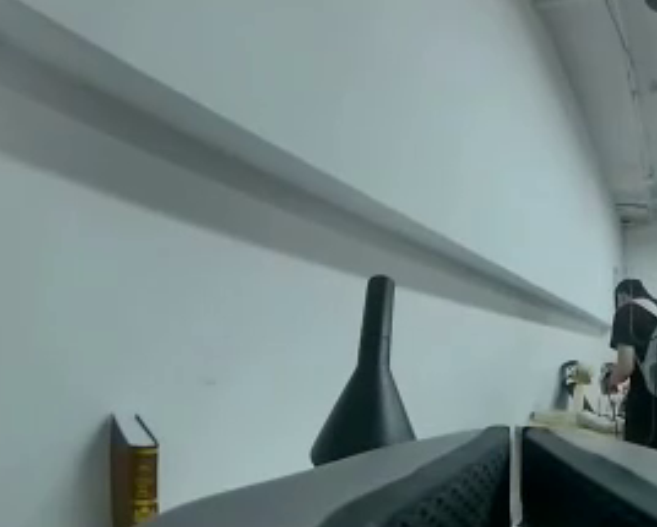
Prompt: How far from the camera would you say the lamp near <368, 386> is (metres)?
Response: 0.474

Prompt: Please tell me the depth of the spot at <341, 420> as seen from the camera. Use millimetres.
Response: 455

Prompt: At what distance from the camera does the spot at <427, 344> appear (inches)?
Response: 48.1

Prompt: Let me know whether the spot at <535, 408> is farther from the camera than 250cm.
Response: no

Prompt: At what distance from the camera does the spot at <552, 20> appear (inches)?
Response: 65.7

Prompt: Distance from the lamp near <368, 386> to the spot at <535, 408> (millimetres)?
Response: 1957

